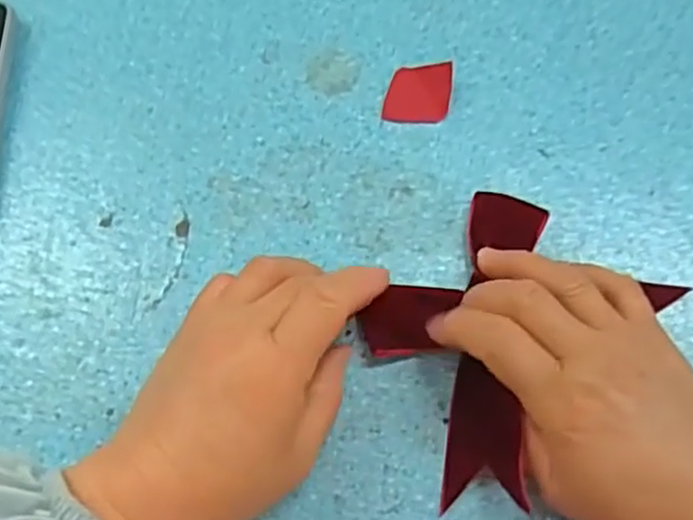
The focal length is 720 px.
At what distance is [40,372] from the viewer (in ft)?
1.090

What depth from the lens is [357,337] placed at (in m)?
0.336

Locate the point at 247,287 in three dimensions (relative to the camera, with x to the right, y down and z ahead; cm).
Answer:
(-4.1, 1.2, 30.1)

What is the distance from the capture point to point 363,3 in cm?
40.8

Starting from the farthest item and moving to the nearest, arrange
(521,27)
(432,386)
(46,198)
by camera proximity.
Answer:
(521,27), (46,198), (432,386)

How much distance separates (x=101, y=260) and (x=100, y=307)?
24 millimetres

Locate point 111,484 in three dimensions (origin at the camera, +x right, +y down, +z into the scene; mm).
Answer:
(-87, 83, 264)

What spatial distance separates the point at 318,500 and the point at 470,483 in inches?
2.62

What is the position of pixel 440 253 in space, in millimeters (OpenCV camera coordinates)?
(46, -3, 353)

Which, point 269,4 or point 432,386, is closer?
point 432,386

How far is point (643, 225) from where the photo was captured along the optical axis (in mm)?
358

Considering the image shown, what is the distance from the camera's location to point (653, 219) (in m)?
0.358

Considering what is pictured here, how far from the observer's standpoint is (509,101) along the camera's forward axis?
38.4cm

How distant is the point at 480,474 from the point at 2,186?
27.4cm

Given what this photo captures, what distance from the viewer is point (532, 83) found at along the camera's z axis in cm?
38.9

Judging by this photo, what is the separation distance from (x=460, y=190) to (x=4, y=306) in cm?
23.0

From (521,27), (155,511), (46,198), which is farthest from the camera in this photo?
(521,27)

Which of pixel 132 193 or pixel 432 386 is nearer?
pixel 432 386

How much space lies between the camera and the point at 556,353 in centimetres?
27.9

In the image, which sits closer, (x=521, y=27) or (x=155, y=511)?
(x=155, y=511)

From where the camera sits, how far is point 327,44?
398mm

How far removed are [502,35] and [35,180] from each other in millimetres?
263

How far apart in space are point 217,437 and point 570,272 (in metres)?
0.163
